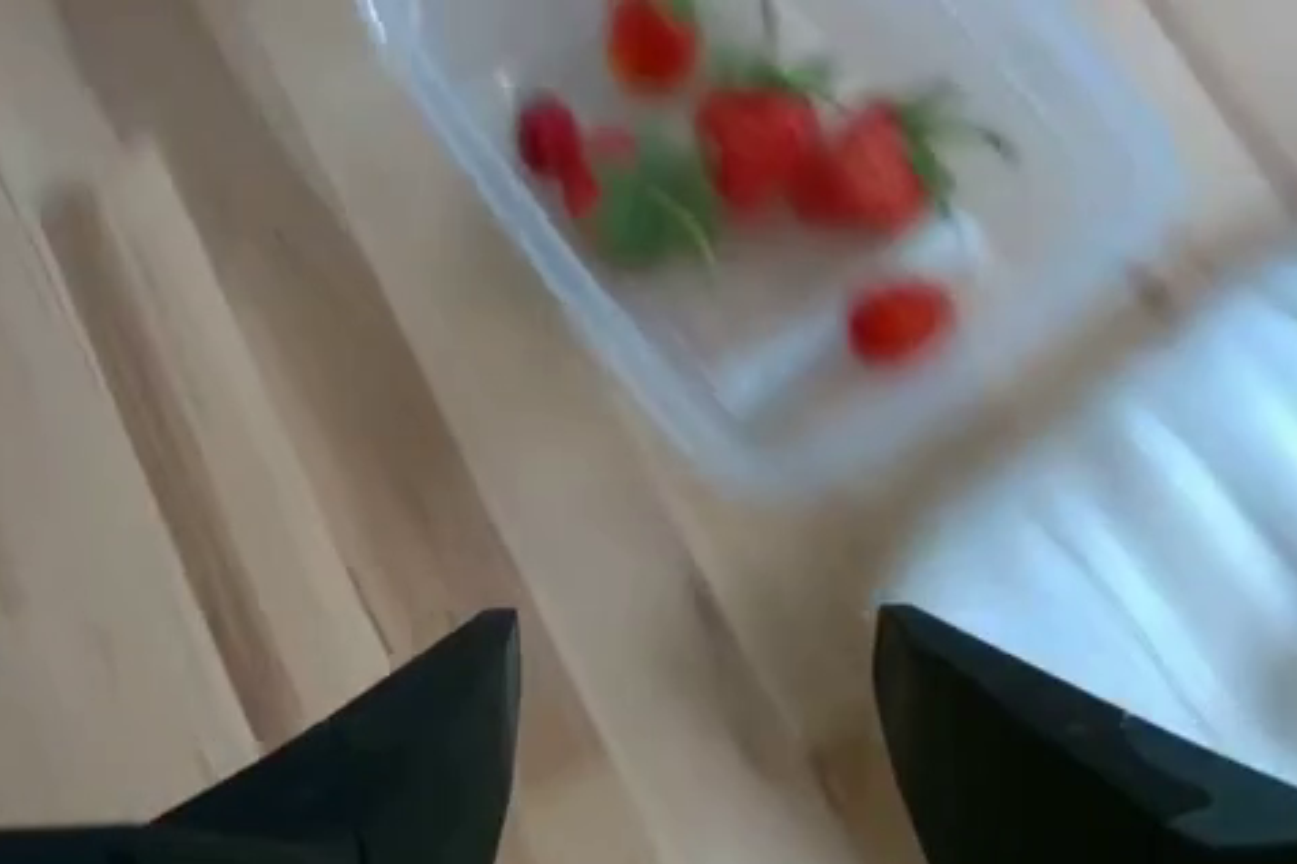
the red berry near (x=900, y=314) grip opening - 28 millimetres
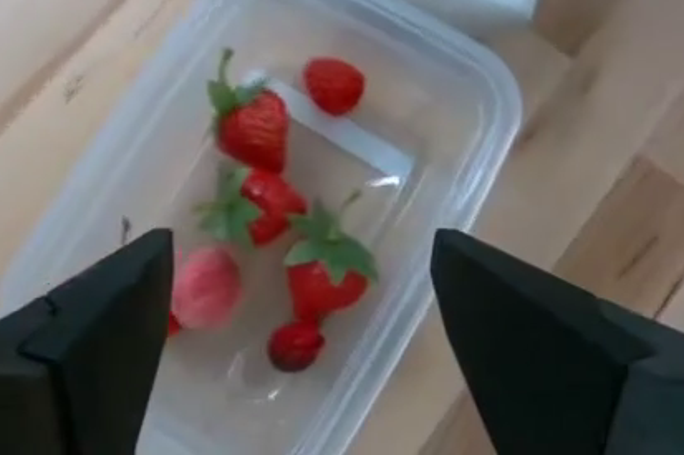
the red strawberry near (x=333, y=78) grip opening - 27 millimetres
